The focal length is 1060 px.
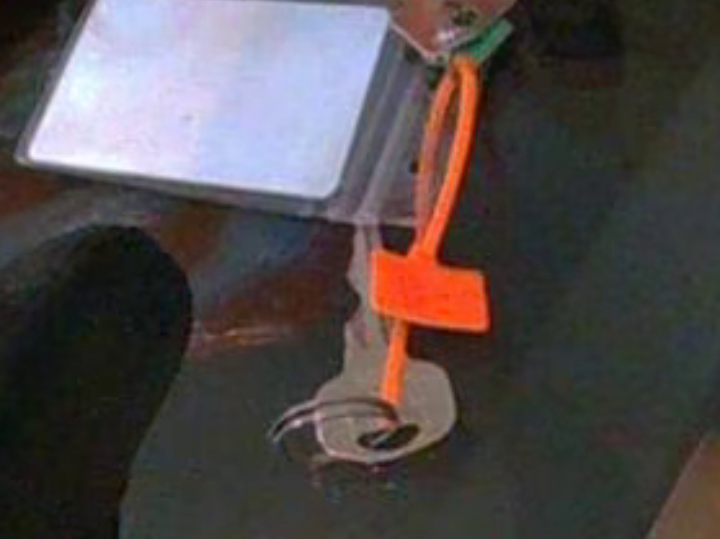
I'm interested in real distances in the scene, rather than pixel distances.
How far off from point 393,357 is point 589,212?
0.174ft

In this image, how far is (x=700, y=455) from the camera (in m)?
0.204

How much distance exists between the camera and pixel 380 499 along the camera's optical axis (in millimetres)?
212

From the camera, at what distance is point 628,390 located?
208 millimetres

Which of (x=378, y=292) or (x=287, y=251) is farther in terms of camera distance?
(x=287, y=251)

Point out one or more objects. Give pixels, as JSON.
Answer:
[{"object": "clear card holder", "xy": [212, 86]}]

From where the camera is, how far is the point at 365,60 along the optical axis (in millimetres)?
244

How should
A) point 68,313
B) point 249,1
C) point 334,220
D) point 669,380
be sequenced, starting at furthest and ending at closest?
point 249,1, point 334,220, point 669,380, point 68,313

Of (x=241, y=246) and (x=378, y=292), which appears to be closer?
(x=378, y=292)

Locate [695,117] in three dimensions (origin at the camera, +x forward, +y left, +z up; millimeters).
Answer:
(223, -73, 33)

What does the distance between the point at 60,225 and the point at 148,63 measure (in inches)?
1.81

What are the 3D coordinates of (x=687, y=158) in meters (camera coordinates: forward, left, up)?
(0.221, -0.070, 0.024)

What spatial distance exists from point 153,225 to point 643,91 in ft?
0.381

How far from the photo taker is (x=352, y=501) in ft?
0.698

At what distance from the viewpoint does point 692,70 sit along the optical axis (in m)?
0.227

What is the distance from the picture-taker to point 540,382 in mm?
212

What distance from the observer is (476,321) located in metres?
0.209

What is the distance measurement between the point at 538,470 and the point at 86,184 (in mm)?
129
